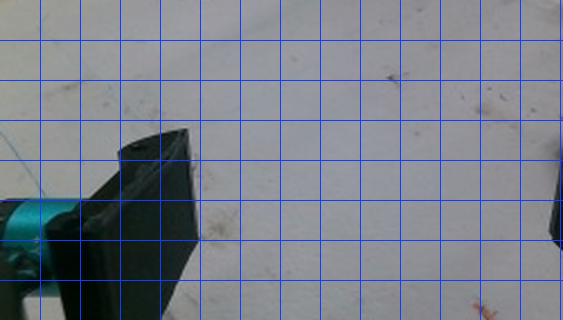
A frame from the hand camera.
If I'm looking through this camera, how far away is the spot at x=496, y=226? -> 19.3 cm
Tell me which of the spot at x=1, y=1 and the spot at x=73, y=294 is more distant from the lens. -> The spot at x=1, y=1
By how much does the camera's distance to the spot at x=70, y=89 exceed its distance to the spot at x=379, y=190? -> 6.8 cm
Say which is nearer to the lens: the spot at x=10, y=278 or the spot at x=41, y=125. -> The spot at x=10, y=278
